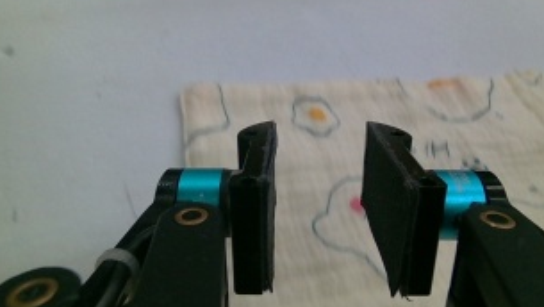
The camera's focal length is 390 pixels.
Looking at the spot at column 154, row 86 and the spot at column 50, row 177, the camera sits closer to the spot at column 50, row 177.
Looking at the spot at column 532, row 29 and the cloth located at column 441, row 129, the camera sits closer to the cloth located at column 441, row 129.
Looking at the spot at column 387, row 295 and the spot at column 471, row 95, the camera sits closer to the spot at column 387, row 295.
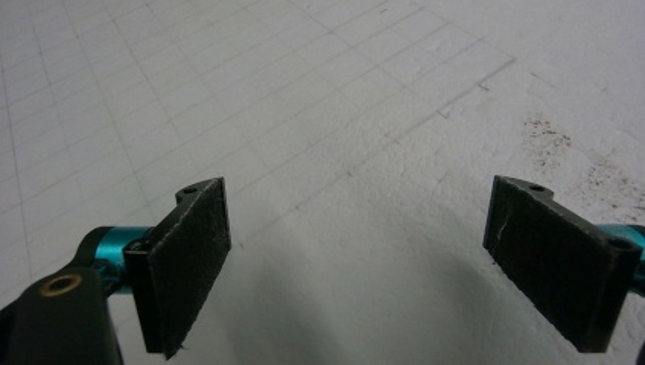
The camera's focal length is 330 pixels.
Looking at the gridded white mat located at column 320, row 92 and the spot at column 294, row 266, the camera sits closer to the spot at column 294, row 266.
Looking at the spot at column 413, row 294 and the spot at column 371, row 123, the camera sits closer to the spot at column 413, row 294.
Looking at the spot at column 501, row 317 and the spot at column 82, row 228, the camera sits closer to the spot at column 501, row 317.
